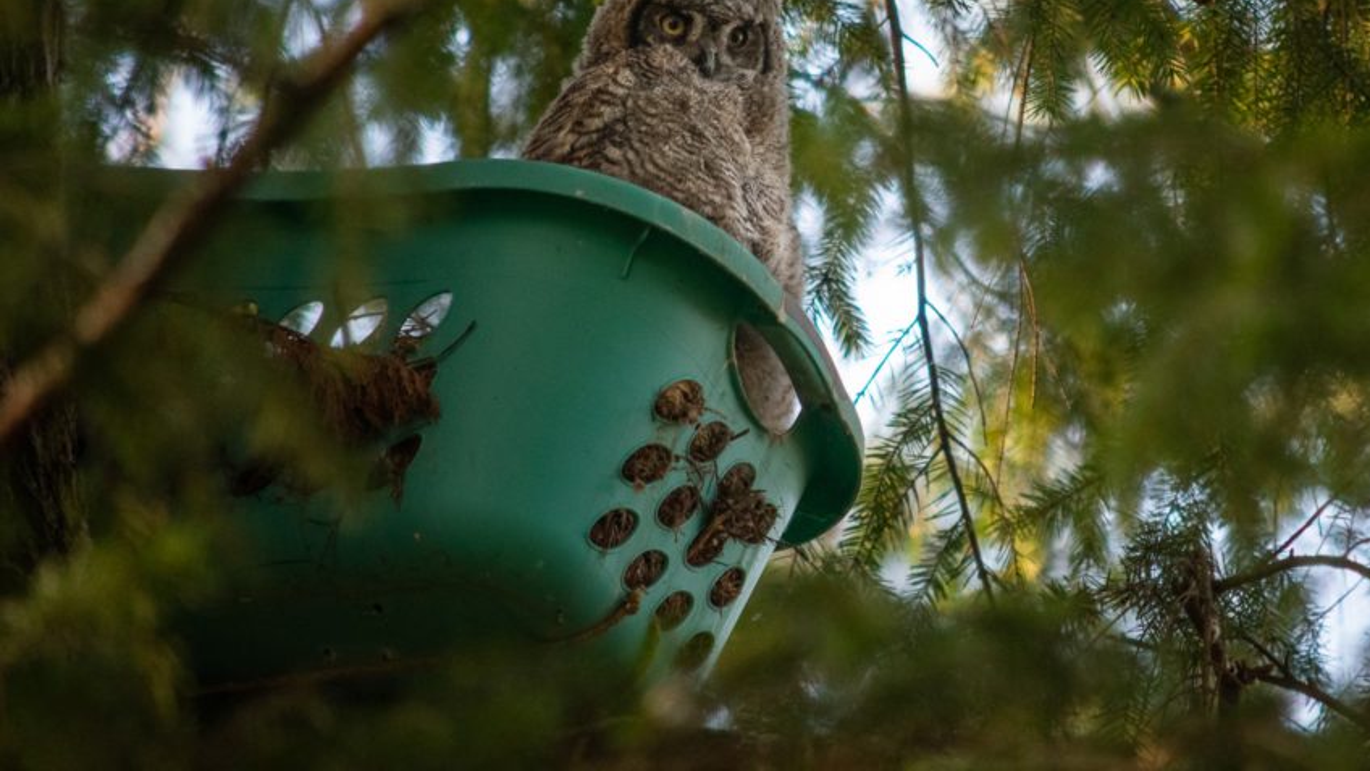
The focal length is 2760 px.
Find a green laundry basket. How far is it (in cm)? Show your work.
Position in the image: (512, 419)
Opposite edges: (168, 293), (857, 464)
Span in pixels = √((857 - 168)² + (464 - 293)²) = 710 px
Physical span ≈ 50.0 cm
Depth = focal length · physical span / span in pixels = 2760 · 50.0 / 710 = 194.4 cm
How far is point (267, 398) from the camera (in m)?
1.66
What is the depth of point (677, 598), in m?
2.04
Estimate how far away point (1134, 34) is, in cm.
235.5
